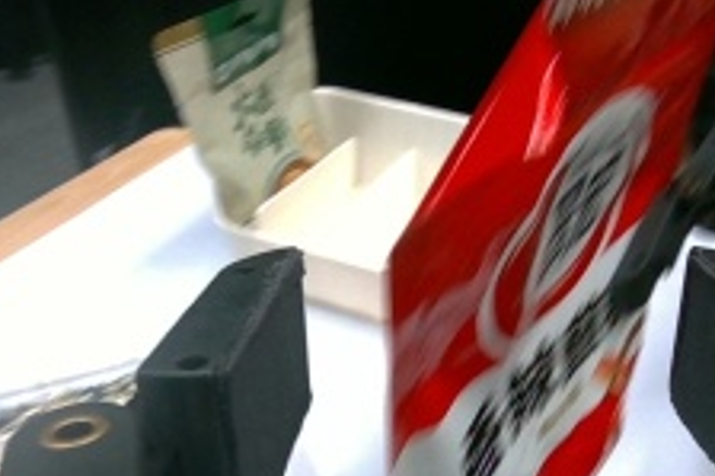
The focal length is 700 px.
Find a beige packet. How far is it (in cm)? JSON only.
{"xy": [237, 59], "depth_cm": 42.5}
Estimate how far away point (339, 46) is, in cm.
113.9
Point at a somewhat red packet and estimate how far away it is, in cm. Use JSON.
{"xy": [512, 340], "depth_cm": 18.7}
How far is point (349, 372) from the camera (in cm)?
42.5
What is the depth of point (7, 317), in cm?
44.1
